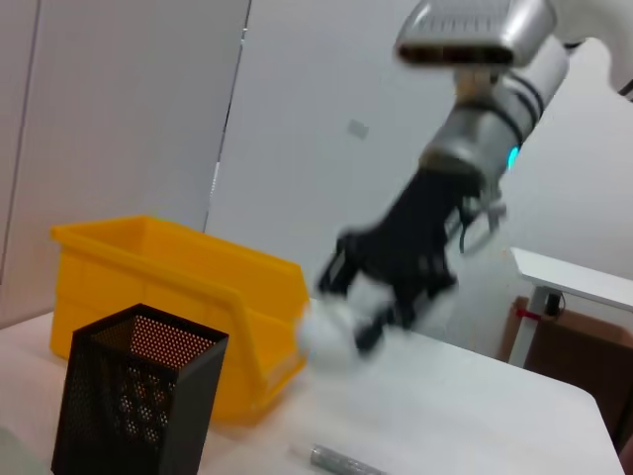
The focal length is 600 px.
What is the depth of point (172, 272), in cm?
48.7
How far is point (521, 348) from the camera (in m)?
2.149
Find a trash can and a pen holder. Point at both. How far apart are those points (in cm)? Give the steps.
Trash can: pixel (169, 268), depth ≈ 48.8 cm
Pen holder: pixel (134, 397), depth ≈ 35.9 cm
Gap across the image ≈ 7.1 cm
Depth gap = 48.8 − 35.9 = 12.9 cm
Straight-line distance = √(gap across the image² + depth gap²) = √(7.1² + 12.9²) = 14.7 cm
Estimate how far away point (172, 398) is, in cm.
35.4
